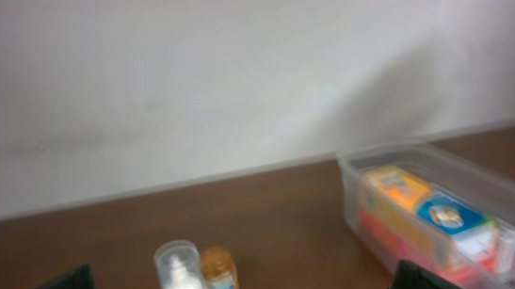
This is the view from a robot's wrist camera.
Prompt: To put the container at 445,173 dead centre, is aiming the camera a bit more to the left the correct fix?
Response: No.

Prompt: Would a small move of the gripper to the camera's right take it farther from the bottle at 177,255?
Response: Yes.

